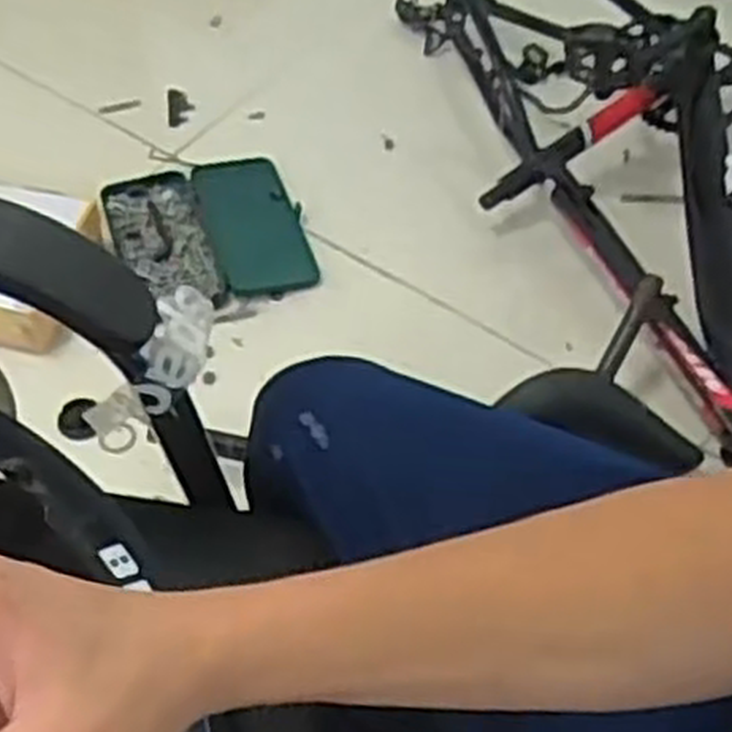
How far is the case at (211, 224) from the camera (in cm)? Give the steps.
Opposite edges: (110, 245), (301, 211)
Physical span ≈ 25.1 cm
Span in the image = √((301 − 110)² + (245 − 211)²) = 194 px
Focal length ≈ 1080 px
Distance from the camera = focal length × physical span ÷ span in the image = 1080 × 25.1 ÷ 194 = 139.7 cm
